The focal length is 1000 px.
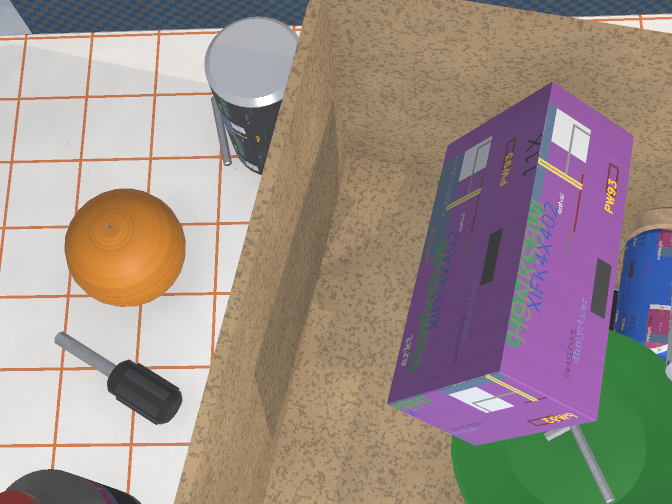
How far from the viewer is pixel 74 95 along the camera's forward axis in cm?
78.1

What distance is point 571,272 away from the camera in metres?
0.512

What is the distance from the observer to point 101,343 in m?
0.715

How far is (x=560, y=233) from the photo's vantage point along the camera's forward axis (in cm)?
51.6

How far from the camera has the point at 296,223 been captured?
1.931ft

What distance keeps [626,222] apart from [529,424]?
0.248 m

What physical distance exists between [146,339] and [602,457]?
322 mm

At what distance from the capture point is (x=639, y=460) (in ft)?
2.075

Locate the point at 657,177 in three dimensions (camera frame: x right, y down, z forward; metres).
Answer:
(0.213, -0.049, 0.661)

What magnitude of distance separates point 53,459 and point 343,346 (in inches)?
8.44

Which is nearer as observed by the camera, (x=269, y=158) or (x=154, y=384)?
(x=269, y=158)

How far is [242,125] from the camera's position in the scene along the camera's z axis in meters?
0.665

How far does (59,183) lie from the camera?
0.758 meters

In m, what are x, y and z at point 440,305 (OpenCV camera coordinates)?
(0.057, 0.029, 0.543)

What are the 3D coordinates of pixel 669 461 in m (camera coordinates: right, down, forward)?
(0.208, 0.131, 0.621)

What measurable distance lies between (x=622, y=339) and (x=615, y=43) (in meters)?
0.190

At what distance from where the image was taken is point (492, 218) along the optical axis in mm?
537

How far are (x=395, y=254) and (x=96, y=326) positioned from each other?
221 millimetres

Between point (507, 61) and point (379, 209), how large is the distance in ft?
0.627
